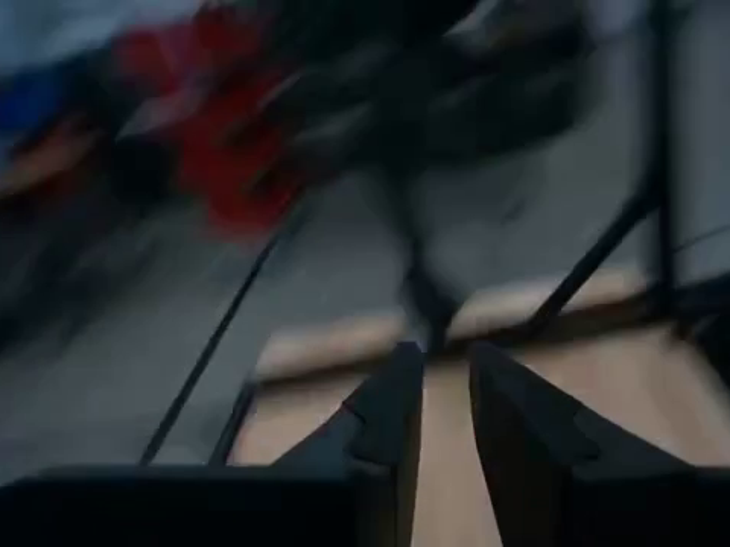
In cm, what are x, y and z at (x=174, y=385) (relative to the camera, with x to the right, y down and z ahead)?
(-88.0, 52.0, 235.5)

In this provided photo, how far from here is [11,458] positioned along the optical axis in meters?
2.300

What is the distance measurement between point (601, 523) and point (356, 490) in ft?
0.105

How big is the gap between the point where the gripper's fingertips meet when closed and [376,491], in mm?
70

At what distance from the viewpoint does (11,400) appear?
8.651ft

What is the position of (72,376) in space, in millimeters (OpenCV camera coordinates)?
(-1496, 528, 2639)

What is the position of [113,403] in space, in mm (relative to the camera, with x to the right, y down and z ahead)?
(-1166, 606, 2377)

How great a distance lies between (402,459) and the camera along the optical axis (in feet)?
0.200

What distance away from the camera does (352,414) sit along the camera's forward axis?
71 millimetres

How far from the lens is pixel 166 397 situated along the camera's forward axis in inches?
90.65

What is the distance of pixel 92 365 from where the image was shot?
8.725 ft

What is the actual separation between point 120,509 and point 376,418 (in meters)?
0.038

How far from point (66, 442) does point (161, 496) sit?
268.0 cm

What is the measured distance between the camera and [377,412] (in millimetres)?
72

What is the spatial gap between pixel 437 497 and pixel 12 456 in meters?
2.441

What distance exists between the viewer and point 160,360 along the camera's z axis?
2524 mm

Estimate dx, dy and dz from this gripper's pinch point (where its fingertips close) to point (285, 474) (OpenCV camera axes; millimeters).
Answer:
(-25, -6, -73)

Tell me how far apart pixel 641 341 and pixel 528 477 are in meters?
0.676

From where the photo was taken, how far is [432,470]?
2.018 ft

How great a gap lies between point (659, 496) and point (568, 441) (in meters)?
0.022
